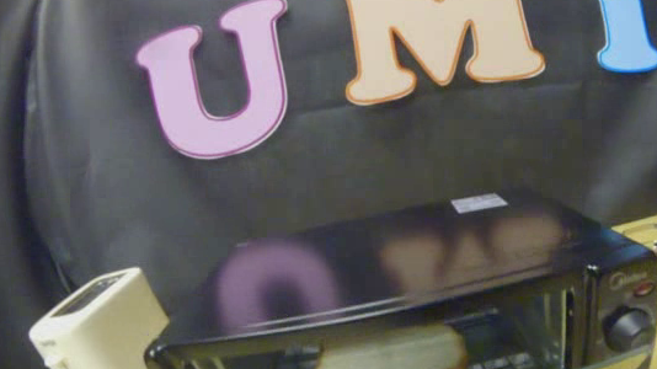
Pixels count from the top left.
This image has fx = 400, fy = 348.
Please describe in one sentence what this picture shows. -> The picture shows a glossy black toaster oven beside a cream-coloured toaster, in front of a dark cloth backdrop decorated with large purple, orange and blue letters.
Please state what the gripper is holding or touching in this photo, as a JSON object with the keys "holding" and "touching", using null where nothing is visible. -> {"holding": null, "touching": null}
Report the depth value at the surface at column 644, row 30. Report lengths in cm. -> 59.9 centimeters
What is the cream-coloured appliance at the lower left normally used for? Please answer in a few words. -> Toasting slices of bread
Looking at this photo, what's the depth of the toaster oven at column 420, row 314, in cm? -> 20.1 centimeters
